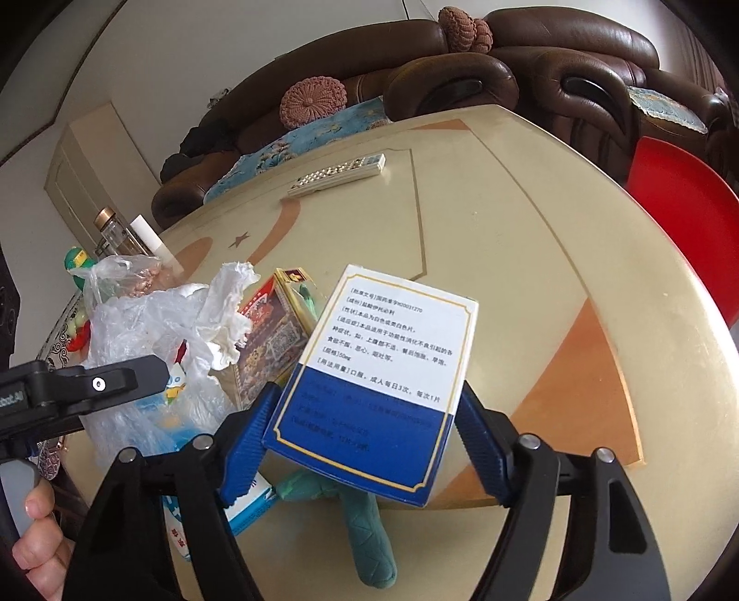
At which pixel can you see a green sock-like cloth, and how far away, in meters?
(365, 546), 0.081 meters

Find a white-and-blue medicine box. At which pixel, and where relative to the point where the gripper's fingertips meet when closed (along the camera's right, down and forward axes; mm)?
(384, 370), offset (5, -17, -34)

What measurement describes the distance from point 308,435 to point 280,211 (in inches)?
14.02

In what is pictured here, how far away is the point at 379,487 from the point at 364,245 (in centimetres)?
19.4

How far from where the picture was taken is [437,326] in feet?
0.336

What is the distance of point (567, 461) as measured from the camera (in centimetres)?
6.1

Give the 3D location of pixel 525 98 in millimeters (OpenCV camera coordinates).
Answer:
(615, -824, 731)

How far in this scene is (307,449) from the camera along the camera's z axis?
83mm

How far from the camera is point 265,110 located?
1.281 m

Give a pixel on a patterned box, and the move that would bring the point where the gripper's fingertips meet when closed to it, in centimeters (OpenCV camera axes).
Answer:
[273,338], offset (-5.1, -2.3, 1.8)

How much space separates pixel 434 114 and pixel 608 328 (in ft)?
1.887

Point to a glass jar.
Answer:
(116, 236)

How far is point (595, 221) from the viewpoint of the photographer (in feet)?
0.522

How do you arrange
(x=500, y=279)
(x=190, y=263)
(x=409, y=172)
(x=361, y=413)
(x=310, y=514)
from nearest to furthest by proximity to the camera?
(x=361, y=413) < (x=310, y=514) < (x=500, y=279) < (x=409, y=172) < (x=190, y=263)

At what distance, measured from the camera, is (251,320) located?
0.160m

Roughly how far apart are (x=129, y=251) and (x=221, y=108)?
1.418 metres

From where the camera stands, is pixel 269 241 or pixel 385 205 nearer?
pixel 385 205

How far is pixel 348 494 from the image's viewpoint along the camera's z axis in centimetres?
9.8

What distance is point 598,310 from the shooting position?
120mm

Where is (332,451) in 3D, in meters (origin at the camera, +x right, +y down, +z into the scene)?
(-0.011, 0.044, 0.082)

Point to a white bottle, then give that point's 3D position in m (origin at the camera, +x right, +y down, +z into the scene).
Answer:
[153,245], at (-0.611, -0.191, 0.631)

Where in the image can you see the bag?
[148, 342]

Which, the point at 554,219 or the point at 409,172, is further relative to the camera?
the point at 409,172
